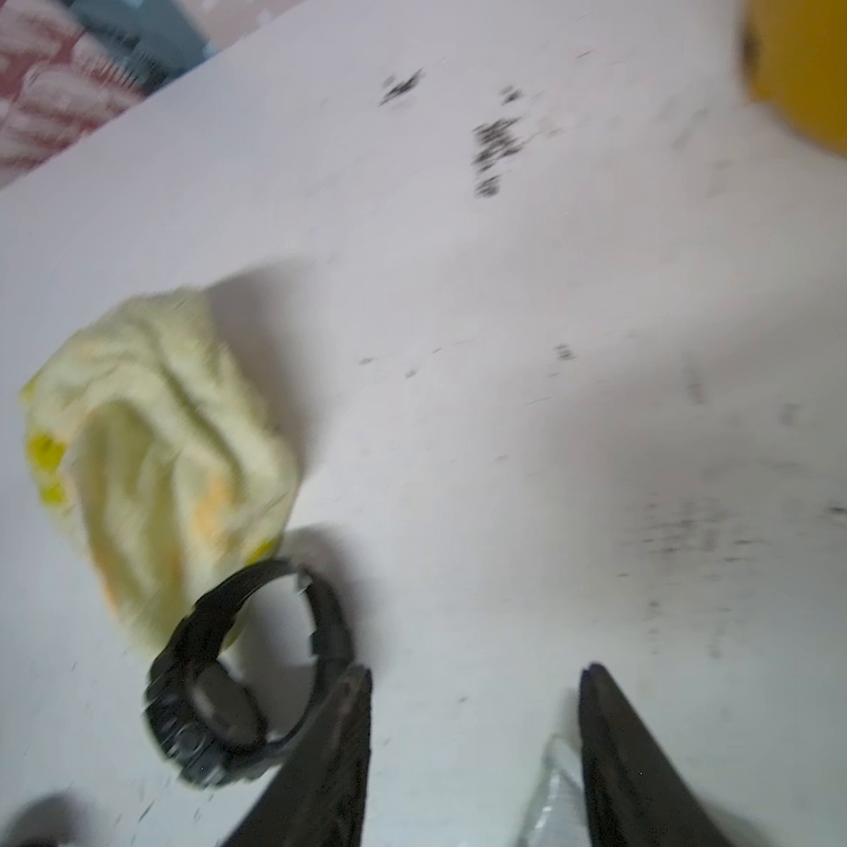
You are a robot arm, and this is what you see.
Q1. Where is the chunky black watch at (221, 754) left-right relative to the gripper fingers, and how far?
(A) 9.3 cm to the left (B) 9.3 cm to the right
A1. A

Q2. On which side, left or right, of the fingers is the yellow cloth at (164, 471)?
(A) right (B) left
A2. B

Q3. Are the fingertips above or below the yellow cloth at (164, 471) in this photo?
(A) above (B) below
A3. B

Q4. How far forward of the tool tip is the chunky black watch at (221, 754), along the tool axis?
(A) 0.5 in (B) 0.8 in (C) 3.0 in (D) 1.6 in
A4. D

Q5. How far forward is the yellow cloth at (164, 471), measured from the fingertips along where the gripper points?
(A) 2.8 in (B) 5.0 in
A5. B

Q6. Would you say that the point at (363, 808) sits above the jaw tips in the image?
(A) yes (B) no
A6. B

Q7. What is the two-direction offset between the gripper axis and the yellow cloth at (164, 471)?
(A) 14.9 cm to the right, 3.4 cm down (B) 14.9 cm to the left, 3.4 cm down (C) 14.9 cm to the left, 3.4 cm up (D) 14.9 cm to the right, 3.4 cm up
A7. B

